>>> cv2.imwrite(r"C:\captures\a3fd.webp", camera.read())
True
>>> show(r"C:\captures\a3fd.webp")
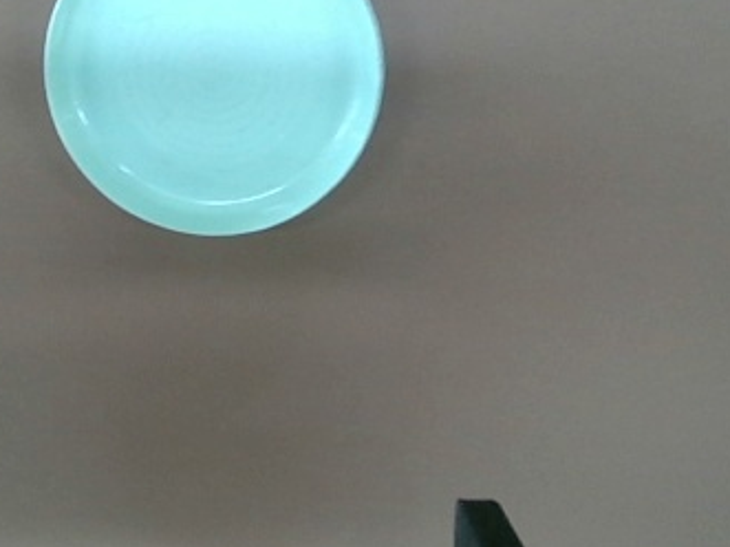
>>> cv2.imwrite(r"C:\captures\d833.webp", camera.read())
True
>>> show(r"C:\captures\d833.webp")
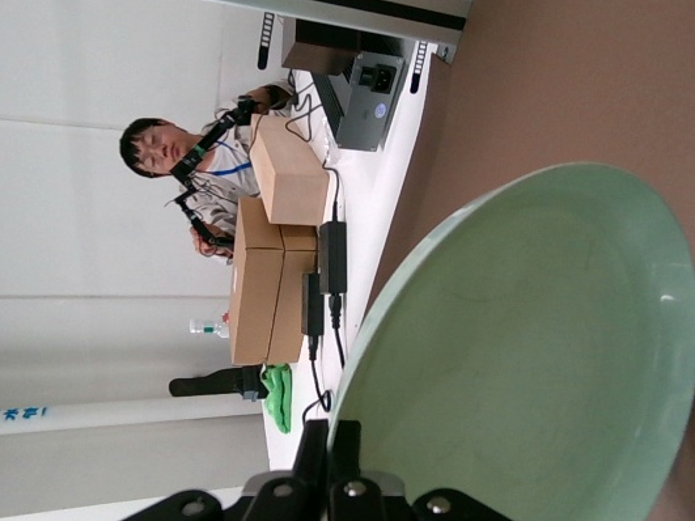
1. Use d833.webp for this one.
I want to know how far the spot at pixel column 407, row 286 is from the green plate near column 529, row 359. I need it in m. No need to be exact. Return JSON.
{"answer_m": 0.06}
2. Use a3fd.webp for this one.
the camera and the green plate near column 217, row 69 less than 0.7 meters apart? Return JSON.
{"answer": true}
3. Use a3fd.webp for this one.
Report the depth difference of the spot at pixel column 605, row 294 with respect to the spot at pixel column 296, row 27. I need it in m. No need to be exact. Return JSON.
{"answer_m": 0.09}
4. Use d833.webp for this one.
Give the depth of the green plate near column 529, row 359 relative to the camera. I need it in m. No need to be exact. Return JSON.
{"answer_m": 0.18}
